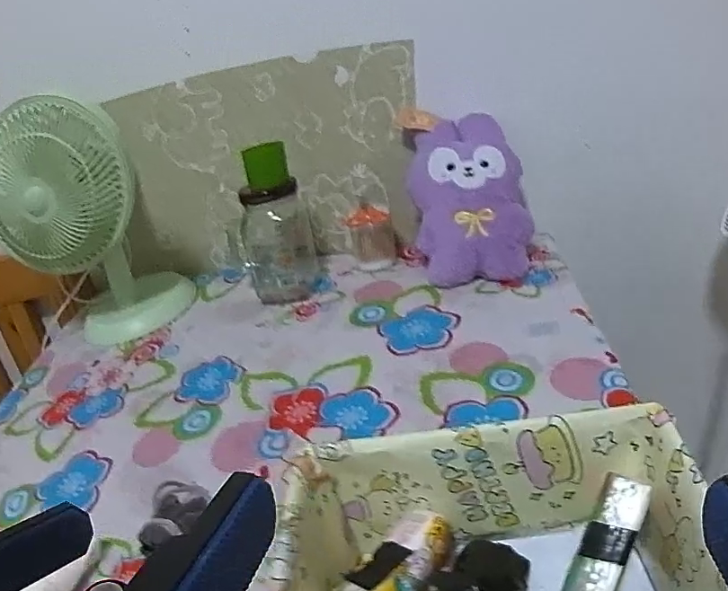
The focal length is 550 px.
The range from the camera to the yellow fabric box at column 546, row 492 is 28.0 centimeters.
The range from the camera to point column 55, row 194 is 54.3 centimeters.
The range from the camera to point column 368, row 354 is 54.3 centimeters.
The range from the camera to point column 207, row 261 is 82.6 centimeters.
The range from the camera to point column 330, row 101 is 70.8 centimeters.
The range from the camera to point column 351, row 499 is 29.3 centimeters.
